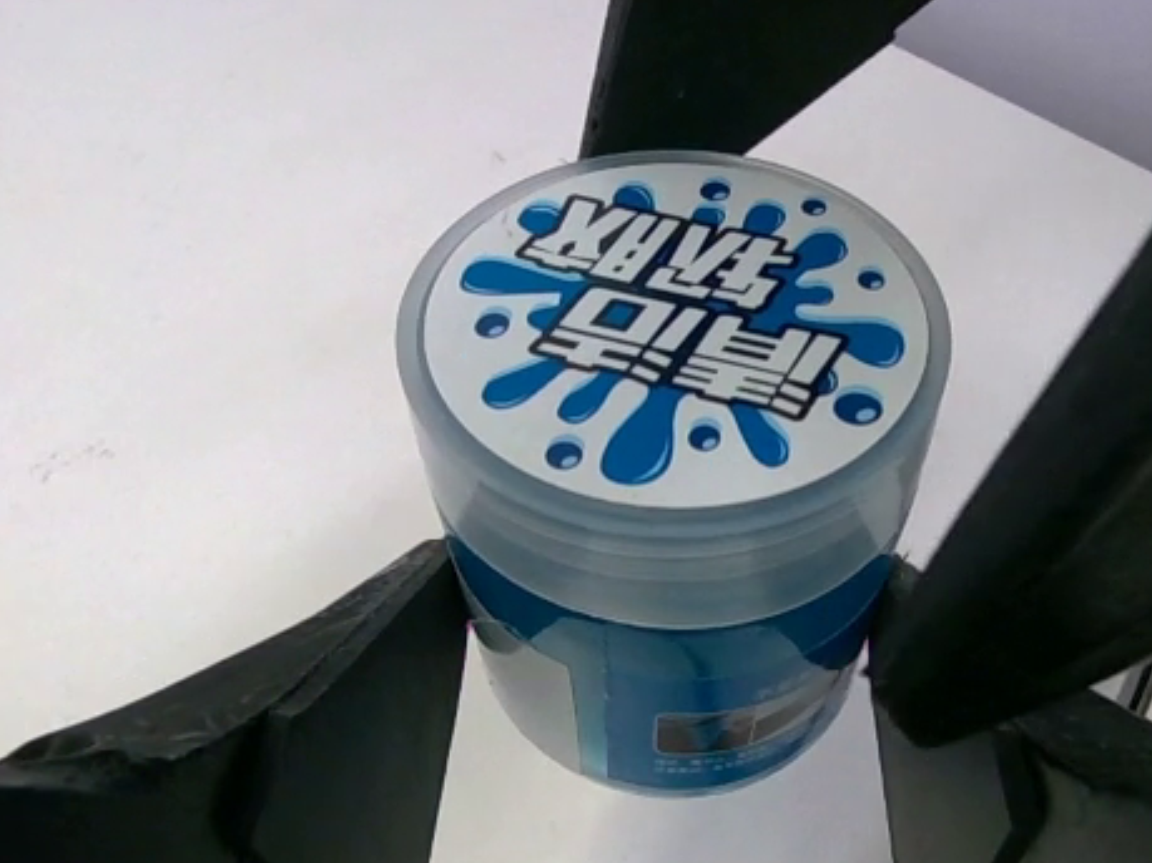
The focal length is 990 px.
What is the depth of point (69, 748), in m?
0.075
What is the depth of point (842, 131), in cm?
60.4
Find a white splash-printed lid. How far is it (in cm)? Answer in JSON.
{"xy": [676, 357], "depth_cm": 11.0}
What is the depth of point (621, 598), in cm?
10.5
